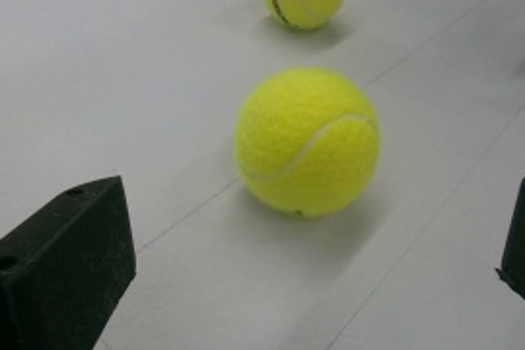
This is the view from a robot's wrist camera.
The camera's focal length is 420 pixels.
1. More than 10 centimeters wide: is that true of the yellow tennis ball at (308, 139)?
no
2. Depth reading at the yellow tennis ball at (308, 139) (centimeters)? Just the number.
16.5
